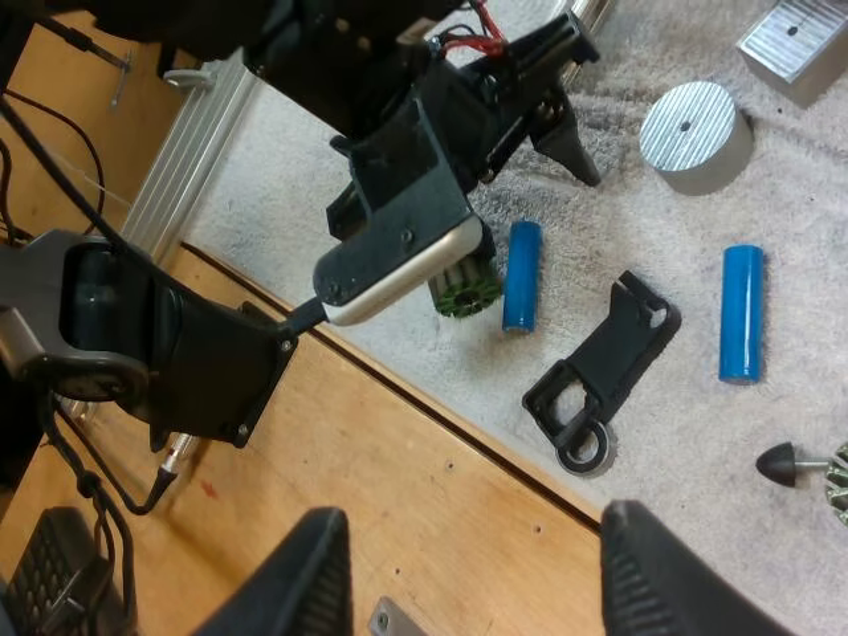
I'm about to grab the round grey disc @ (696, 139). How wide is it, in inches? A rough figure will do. 2 inches wide.
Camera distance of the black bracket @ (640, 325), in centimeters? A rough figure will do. The depth is 41 centimeters.
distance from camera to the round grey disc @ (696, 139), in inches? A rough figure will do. Estimated at 16 inches.
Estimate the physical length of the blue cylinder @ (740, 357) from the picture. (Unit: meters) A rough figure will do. Roughly 0.07 meters at its longest.
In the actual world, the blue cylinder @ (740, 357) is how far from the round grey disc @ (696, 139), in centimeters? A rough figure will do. Roughly 11 centimeters in a straight line.
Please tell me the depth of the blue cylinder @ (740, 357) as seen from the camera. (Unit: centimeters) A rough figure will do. I'd say 37 centimeters.
